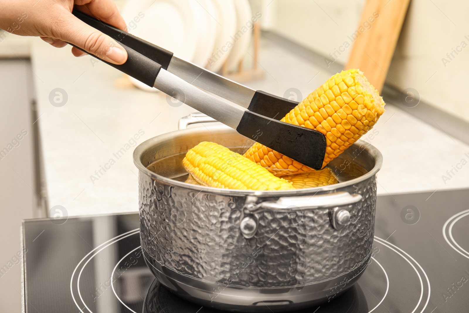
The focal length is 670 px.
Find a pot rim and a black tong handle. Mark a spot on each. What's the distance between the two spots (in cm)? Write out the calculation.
Pot rim: pixel (249, 193), depth: about 50.0 cm
Black tong handle: pixel (129, 40), depth: about 65.3 cm
Gap in the image plane: about 18.1 cm
Depth gap = 65.3 - 50.0 = 15.3 cm
Total distance = sqrt(gap in the image plane^2 + depth gap^2) = sqrt(18.1^2 + 15.3^2) = 23.7 cm
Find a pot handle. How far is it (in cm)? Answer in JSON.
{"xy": [300, 204], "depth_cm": 49.7}
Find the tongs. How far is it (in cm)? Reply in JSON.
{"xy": [238, 116], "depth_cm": 58.0}
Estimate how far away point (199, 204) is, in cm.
51.9
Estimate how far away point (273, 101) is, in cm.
66.7
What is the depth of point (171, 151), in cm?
64.6
